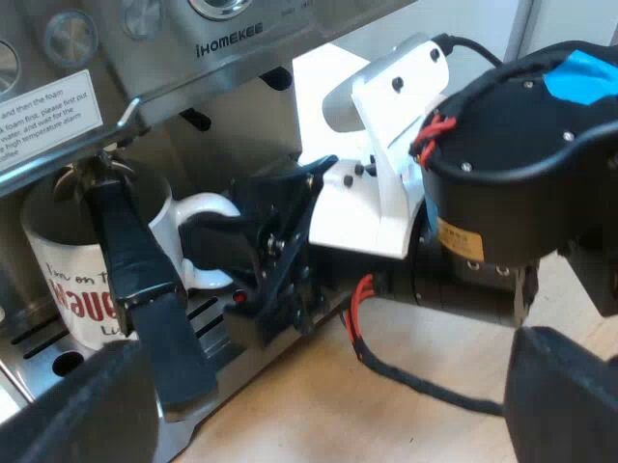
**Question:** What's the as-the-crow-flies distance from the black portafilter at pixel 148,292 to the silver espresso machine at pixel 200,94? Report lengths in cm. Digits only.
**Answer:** 10

